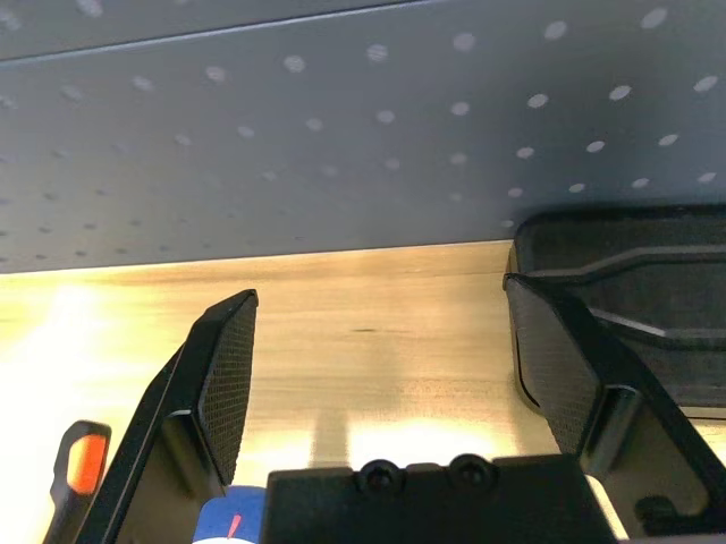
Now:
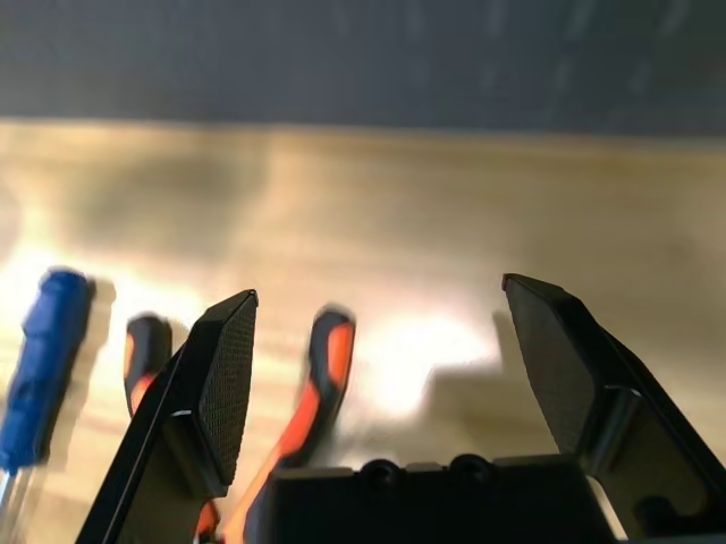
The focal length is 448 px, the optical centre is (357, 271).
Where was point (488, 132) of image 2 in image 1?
[239, 237]
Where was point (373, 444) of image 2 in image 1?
hidden
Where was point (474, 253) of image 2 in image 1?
hidden
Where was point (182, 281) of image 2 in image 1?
out of view
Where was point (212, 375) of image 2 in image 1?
on the gripper
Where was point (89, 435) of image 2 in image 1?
out of view
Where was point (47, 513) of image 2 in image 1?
out of view
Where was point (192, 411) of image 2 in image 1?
on the gripper
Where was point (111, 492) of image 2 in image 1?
on the gripper
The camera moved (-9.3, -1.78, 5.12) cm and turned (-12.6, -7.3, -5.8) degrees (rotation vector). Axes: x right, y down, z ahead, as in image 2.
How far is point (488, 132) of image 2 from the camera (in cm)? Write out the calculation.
Match in image 1: (239, 237)
Lens distortion: small
With the camera's turn undone = (239, 237) rotated by (12.6, 7.3, 5.8) degrees = (304, 127)
Shift in x = 304 − 488 = -184 px
Pixels from centre = 304 − 357 = -53 px
Depth = (focal length × move right − pixels from centre × move ahead) / shift = (448 × (-9.3) − (-53) × 5.12) / (-184) = (-4166.4 − (-271.36)) / (-184) = -3895.04 / (-184) = 21.2 cm
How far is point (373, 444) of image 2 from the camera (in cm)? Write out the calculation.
Match in image 1: hidden, so can't triangulate
Depth ≈ 18.3 cm
